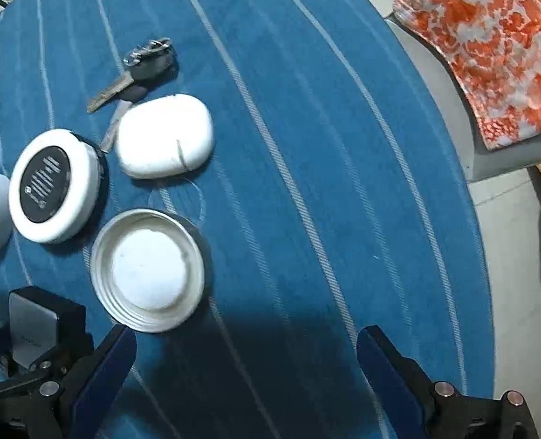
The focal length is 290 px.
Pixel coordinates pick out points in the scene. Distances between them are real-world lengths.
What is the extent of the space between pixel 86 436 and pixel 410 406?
0.093 m

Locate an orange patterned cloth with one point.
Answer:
[514, 30]

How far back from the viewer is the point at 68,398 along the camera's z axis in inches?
2.02

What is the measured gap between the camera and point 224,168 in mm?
153

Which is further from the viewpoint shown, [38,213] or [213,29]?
[213,29]

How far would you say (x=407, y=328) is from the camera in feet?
0.485

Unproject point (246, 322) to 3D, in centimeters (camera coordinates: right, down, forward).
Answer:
(-1.3, 5.6, 14.9)

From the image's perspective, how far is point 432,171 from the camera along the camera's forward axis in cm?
15.2

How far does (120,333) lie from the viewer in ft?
0.282

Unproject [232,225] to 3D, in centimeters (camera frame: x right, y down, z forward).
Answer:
(-2.0, 0.3, 15.1)

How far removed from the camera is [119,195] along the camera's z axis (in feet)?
0.499

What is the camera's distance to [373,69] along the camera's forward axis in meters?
0.155

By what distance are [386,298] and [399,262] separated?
0.85 inches

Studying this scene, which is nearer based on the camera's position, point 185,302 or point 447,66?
point 185,302

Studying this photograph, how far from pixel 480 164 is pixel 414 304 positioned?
18.58 inches

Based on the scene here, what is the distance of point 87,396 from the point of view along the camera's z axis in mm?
57

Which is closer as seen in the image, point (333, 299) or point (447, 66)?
point (333, 299)

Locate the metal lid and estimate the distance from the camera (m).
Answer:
(148,269), 0.142 m

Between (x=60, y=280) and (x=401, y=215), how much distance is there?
0.217m
